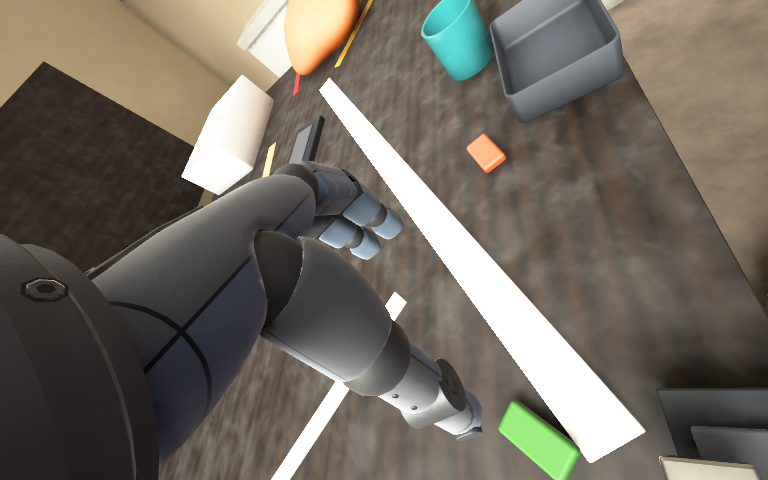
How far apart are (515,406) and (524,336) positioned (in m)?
0.06

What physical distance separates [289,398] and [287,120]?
0.81 meters

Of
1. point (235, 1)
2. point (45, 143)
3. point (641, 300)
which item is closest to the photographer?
point (641, 300)

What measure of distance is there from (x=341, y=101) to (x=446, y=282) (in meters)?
0.58

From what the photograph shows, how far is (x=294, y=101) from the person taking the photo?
3.283 feet

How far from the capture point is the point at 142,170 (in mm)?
1110

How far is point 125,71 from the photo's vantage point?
4.951ft

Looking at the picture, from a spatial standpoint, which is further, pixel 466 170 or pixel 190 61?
pixel 190 61

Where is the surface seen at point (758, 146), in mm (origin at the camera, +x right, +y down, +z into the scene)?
(975, -243, 805)

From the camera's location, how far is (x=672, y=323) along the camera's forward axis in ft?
0.75

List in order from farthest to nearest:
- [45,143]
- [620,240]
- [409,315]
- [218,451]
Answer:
1. [45,143]
2. [218,451]
3. [409,315]
4. [620,240]

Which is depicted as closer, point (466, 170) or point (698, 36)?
point (466, 170)

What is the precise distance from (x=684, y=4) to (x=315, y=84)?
1306mm

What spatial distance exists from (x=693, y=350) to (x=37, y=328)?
0.32 m

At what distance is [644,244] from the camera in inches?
10.12

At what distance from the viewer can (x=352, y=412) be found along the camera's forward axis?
378 millimetres

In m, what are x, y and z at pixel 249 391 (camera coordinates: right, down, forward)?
(-0.231, 0.261, 0.532)

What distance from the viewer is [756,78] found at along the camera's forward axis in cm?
86.4

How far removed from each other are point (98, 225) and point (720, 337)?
1.36 meters

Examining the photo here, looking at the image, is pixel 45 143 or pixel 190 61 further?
pixel 190 61

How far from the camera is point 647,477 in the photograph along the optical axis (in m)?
0.21

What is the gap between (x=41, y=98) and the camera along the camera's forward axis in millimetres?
949

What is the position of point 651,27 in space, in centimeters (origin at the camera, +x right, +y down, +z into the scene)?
(96.7, -76.9, 111.8)
